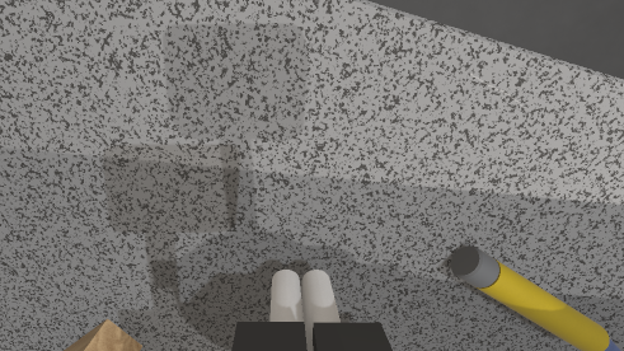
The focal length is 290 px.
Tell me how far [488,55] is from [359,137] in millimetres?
62

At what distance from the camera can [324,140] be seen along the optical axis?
5.45 inches

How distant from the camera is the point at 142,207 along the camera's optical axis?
142mm

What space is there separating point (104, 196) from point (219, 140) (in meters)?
0.07

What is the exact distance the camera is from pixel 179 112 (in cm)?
12.8

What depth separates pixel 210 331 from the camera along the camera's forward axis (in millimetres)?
172

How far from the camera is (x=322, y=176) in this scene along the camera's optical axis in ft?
0.47

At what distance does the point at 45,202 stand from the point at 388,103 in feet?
0.59

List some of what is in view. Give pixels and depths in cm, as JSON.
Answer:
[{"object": "marker", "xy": [533, 302], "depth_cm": 15.8}]

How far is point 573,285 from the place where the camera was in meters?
0.18

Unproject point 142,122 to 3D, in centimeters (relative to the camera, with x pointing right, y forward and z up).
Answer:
(-8.0, 12.8, 2.5)

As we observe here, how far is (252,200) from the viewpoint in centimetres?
14.5

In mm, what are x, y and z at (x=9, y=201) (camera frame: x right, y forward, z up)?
(-161, 134, -14)

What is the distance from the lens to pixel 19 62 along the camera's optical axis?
0.375ft
